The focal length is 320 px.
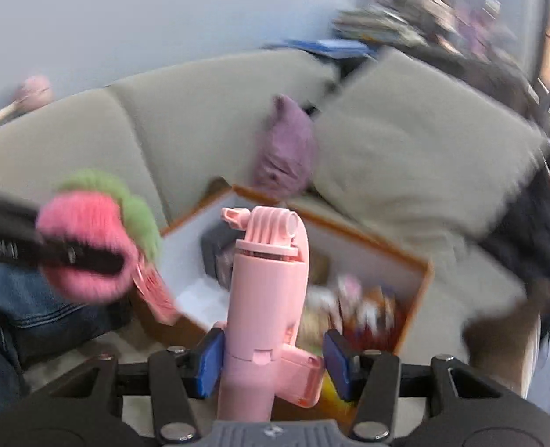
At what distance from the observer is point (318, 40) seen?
95.6 centimetres

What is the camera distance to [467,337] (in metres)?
0.375

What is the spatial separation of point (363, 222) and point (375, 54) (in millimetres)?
688

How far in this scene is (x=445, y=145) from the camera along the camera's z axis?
0.511 metres

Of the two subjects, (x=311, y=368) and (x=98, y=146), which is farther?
(x=98, y=146)

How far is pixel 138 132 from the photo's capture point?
0.516m

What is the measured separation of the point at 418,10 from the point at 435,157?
2.780 ft

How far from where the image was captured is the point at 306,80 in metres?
0.758

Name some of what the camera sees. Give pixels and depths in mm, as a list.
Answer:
- pale cream sofa (176, 112): 554 mm

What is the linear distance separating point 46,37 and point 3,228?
58.6 centimetres

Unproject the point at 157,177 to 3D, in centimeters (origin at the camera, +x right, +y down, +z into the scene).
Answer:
(-20.4, -8.3, 54.7)

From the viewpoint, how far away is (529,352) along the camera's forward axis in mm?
322

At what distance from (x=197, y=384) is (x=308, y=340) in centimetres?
26.1

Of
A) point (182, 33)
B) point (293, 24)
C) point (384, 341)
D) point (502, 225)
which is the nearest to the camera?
point (384, 341)

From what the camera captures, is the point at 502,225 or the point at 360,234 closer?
the point at 360,234

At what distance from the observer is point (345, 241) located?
0.385 m

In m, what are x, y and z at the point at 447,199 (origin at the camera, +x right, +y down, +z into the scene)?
(0.276, -0.045, 0.479)

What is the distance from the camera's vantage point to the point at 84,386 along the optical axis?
68 millimetres
